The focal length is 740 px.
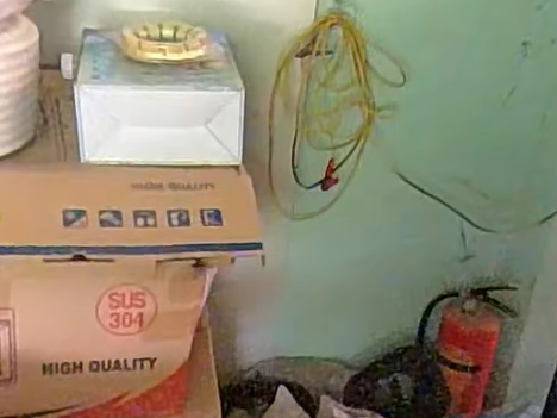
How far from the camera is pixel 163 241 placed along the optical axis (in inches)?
37.08

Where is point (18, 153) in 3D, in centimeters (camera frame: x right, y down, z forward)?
(-34.5, -7.4, 99.8)

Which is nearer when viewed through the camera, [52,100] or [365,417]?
[52,100]

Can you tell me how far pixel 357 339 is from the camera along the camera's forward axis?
1.717 meters

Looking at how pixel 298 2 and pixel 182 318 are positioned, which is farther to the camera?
pixel 298 2

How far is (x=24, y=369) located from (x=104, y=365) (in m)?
0.102

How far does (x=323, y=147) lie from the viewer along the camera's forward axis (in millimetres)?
1500

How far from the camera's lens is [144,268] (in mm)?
930

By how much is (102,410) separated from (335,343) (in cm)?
76.2

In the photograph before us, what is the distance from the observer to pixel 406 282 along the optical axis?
1.713 meters

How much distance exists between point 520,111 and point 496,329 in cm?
49.6

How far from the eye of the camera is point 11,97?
96.1 cm

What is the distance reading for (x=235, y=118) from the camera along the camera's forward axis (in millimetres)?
1016

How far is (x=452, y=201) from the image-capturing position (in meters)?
1.759

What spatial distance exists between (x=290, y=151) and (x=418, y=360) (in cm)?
61.6

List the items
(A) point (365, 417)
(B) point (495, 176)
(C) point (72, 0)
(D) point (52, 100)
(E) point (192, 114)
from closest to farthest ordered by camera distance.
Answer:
(E) point (192, 114), (D) point (52, 100), (C) point (72, 0), (A) point (365, 417), (B) point (495, 176)

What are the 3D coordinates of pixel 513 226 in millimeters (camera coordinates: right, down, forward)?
(527, 40, 1634)

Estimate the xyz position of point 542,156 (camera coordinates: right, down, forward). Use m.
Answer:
(0.576, -0.115, 1.595)

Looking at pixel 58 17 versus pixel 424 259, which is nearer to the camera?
pixel 58 17

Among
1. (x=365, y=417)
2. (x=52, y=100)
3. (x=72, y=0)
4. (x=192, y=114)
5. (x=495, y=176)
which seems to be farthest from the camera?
(x=495, y=176)

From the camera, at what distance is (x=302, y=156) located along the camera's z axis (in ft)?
4.911

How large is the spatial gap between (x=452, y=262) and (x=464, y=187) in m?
0.183

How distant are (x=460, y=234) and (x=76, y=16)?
0.930m
